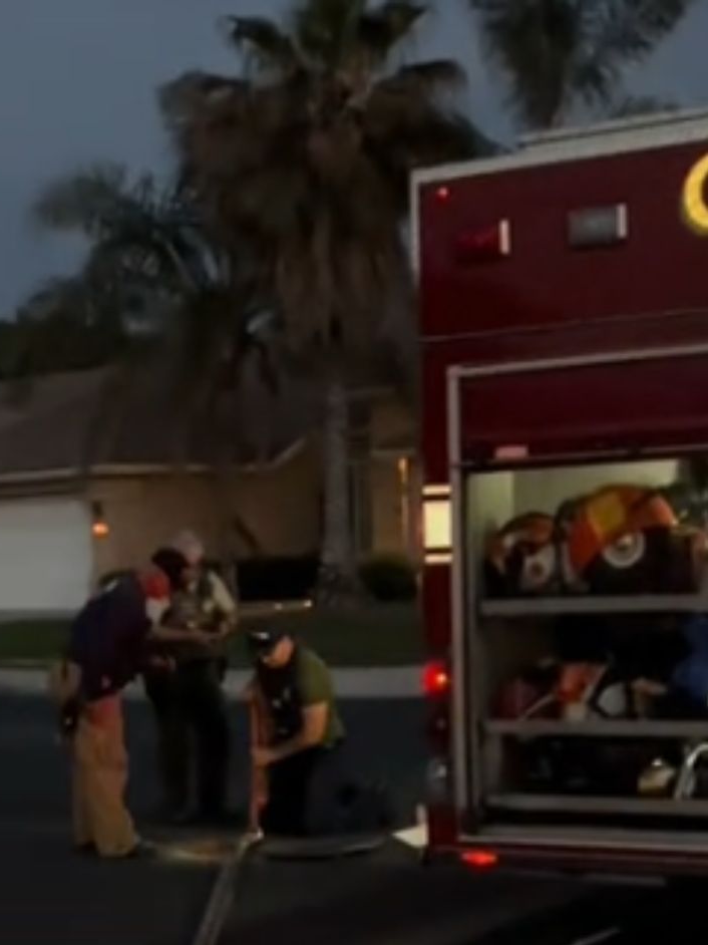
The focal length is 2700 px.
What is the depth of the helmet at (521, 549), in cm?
984.4
